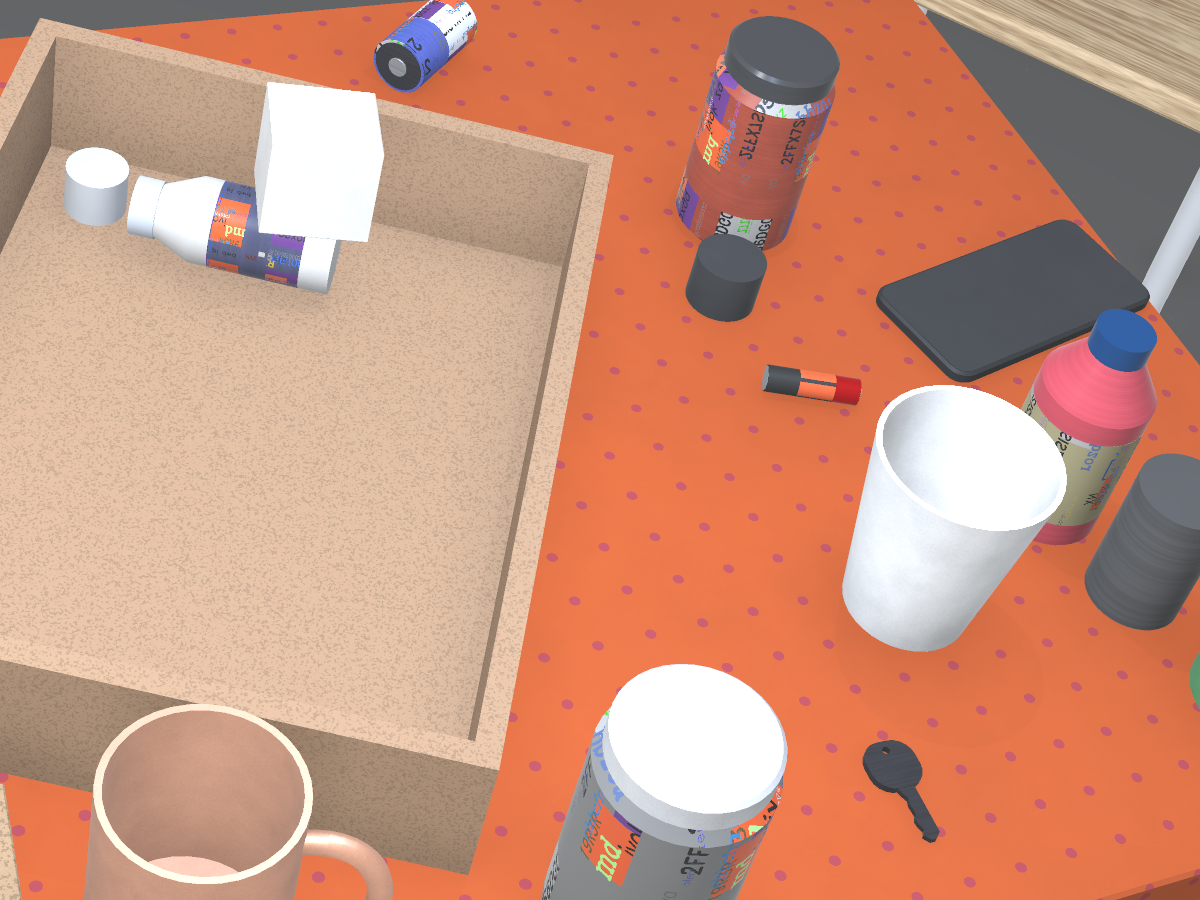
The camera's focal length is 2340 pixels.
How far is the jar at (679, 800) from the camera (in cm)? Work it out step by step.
Real size ≈ 7.4 cm
Opposite edges: (582, 768), (766, 830)
Size in pixels = sqrt((766 - 582)^2 + (830 - 768)^2) = 194 px
Depth = focal length * real size / size in pixels = 2340 * 7.4 / 194 = 89.3 cm
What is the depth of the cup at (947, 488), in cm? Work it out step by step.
Real size ≈ 12.5 cm
Opposite edges: (851, 615), (1011, 405)
Size in pixels = sqrt((1011 - 851)^2 + (615 - 405)^2) = 264 px
Depth = focal length * real size / size in pixels = 2340 * 12.5 / 264 = 110.8 cm
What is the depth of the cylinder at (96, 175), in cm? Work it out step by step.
Real size ≈ 4.0 cm
Opposite edges: (94, 225), (98, 148)
Size in pixels = sqrt((98 - 94)^2 + (225 - 148)^2) = 77 px
Depth = focal length * real size / size in pixels = 2340 * 4.0 / 77 = 121.6 cm
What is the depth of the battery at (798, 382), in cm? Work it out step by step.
Real size ≈ 5.2 cm
Opposite edges: (763, 377), (860, 392)
Size in pixels = sqrt((860 - 763)^2 + (392 - 377)^2) = 98 px
Depth = focal length * real size / size in pixels = 2340 * 5.2 / 98 = 124.2 cm
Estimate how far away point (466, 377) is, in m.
1.18
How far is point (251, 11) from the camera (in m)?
2.68
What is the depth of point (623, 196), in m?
1.31
